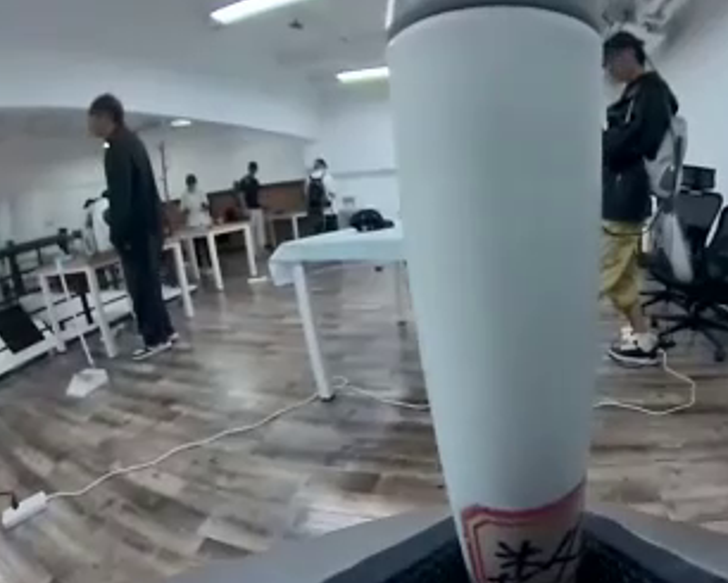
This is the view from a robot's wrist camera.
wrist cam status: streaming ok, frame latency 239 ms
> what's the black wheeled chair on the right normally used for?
It's normally used for sitting at a desk or workstation.
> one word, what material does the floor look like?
Wood
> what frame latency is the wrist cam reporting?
The wrist cam is reporting a frame latency of 239 ms.
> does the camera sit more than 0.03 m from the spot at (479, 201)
yes
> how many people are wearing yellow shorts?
Just one
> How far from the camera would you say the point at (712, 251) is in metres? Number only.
1.63
